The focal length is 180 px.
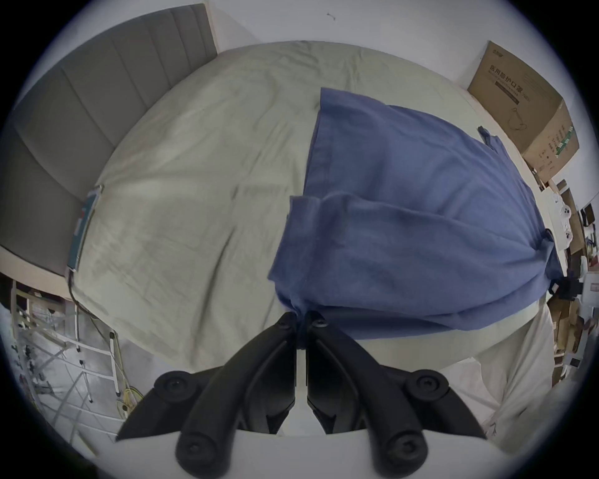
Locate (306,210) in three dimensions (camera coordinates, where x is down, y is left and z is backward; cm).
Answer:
(-2.5, -0.6, -14.9)

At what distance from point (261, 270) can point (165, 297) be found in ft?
0.320

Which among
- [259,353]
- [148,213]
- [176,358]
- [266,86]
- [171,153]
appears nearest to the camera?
[259,353]

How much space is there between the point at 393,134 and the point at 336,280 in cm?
21.0

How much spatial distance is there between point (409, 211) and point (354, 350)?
5.43 inches

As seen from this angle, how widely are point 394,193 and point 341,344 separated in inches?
6.05

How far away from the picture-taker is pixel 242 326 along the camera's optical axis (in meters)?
0.121

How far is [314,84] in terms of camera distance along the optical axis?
252 millimetres

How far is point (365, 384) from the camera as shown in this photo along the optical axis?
0.045 meters

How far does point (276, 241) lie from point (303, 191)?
0.056 meters

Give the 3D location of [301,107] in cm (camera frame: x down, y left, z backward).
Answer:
(-19.9, -0.3, -21.8)

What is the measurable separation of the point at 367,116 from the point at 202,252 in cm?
26.6

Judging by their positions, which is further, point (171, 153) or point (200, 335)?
point (171, 153)

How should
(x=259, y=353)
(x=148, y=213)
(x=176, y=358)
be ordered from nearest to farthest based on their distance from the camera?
(x=259, y=353) → (x=176, y=358) → (x=148, y=213)

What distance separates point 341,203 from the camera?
0.496 ft

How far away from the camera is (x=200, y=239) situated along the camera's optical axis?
147 millimetres

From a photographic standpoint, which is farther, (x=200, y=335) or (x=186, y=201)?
(x=186, y=201)

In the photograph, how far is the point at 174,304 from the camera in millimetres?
126

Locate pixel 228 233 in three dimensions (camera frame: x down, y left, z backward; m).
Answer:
(-0.006, 0.063, -0.149)

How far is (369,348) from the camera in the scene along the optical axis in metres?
0.117

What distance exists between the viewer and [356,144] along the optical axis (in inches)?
7.33

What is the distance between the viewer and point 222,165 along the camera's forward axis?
17.9 centimetres

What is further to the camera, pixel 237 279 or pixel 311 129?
pixel 311 129
